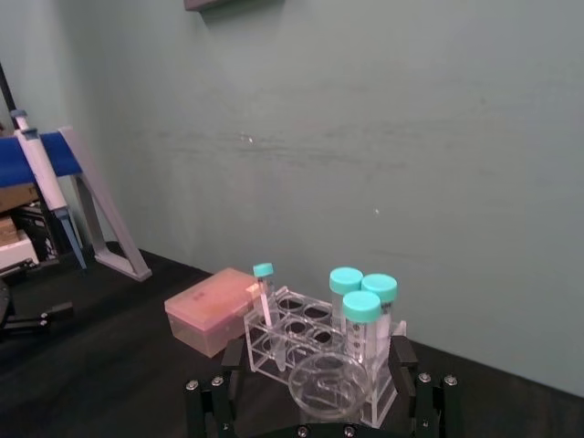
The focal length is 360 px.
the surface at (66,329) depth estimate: 0.521 metres
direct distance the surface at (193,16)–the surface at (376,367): 0.861 metres
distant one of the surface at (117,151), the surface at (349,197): the surface at (117,151)
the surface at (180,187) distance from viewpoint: 1.094 metres
